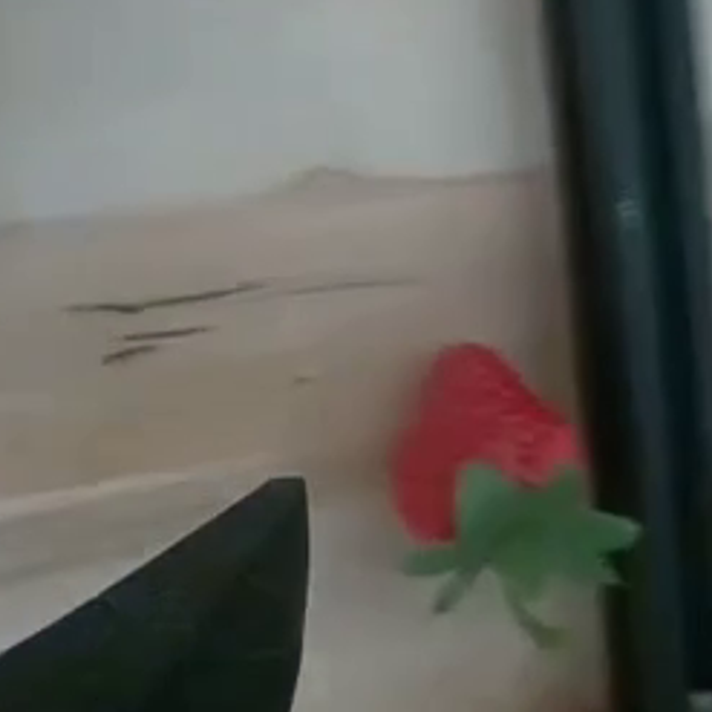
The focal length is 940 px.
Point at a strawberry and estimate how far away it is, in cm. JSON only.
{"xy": [488, 471], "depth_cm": 14.6}
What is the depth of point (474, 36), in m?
0.162
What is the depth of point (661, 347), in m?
0.163
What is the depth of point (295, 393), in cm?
15.8
